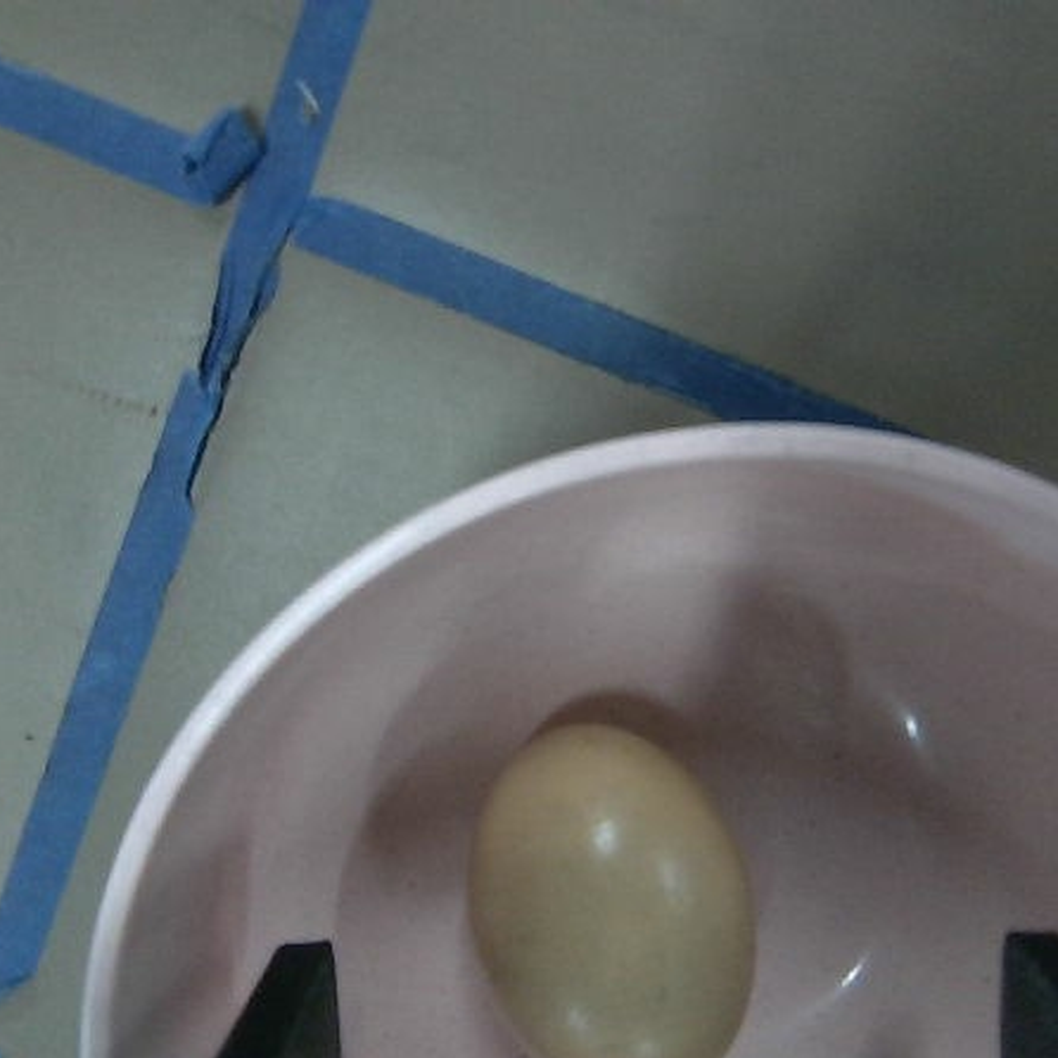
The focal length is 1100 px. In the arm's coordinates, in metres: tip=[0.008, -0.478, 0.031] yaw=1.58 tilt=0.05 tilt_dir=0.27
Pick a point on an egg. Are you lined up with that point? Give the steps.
Egg: pixel (608, 883)
Where the gripper would land: (660, 966)
Error right in the picture ≈ -0.008 m
Error up in the picture ≈ 0.014 m
Picture right, in the arm's axes = (cos(yaw), sin(yaw)) = (cos(1.58), sin(1.58)) = (-0.009, 1.000)
Picture up, in the arm's axes = (-sin(yaw), cos(yaw)) = (-1.000, -0.009)
Move = error right × picture right + error up × picture up = -0.008 × (-0.009, 1.000) + 0.014 × (-1.000, -0.009) = (-0.014, -0.008) m
Goal = tip + move = (0.008, -0.478) + (-0.014, -0.008) = (-0.006, -0.486) m
Length of the move = √((-0.014)² + (-0.008)²) = 0.016 m
Lined up (within 0.02 m)? 0.016 < 0.02, so yes
